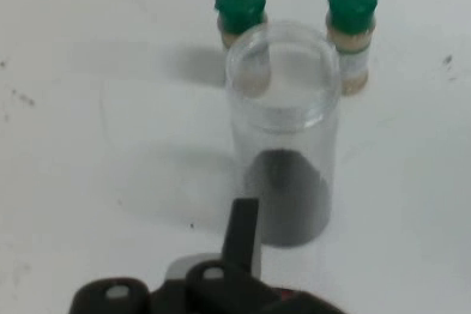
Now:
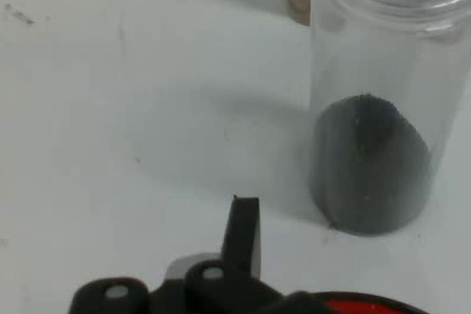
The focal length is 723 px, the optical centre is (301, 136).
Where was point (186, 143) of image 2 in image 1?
[155, 188]
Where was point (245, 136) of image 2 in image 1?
[197, 180]
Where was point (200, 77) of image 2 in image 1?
[163, 138]
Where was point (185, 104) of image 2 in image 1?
[152, 159]
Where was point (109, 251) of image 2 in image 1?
[103, 270]
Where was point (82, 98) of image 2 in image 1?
[75, 159]
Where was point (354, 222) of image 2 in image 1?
[276, 239]
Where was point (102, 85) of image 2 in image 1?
[90, 148]
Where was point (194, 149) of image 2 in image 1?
[161, 192]
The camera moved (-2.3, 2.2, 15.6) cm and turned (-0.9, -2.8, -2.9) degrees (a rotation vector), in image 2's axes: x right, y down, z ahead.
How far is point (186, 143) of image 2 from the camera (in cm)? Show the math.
In image 1: (155, 188)
Lens distortion: small
Without the rotation = (155, 188) rotated by (0.9, 2.8, 2.9) degrees = (189, 170)
Parallax in y = 170 − 143 = 27 px
Pixels from centre = 170 − 136 = 34 px
Depth = (focal length × move down − pixels from centre × move ahead) ÷ parallax = (723 × 2.2 − 34 × 15.6) ÷ 27 = (1590.6 − 530.4) ÷ 27 = 1060.2 ÷ 27 = 39.3 cm
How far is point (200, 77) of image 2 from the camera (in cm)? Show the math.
In image 1: (163, 138)
Lens distortion: small
Without the rotation = (163, 138) rotated by (0.9, 2.8, 2.9) degrees = (200, 121)
Parallax in y = 121 − 77 = 44 px
Pixels from centre = 121 − 136 = -15 px
Depth = (focal length × move down − pixels from centre × move ahead) ÷ parallax = (723 × 2.2 − (-15) × 15.6) ÷ 44 = (1590.6 − (-234)) ÷ 44 = 1824.6 ÷ 44 = 41.5 cm
